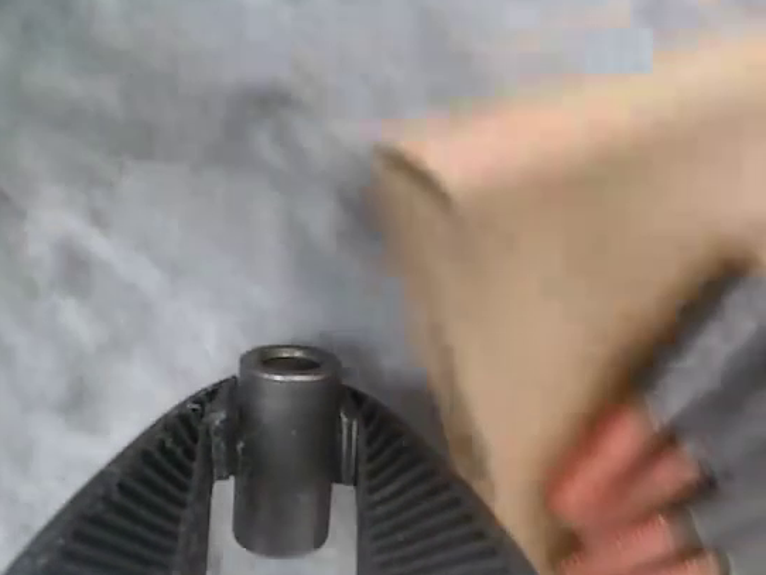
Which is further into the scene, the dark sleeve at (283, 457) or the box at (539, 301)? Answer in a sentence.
Of the dark sleeve at (283, 457) and the box at (539, 301), the more distant from the viewpoint is the box.
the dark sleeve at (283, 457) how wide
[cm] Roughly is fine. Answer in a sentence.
To fit around the dark sleeve at (283, 457), the fingers should spread 2 cm.
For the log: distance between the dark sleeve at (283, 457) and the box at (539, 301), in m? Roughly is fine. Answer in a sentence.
Measured in 3D, the distance from the dark sleeve at (283, 457) to the box at (539, 301) is 0.07 m.
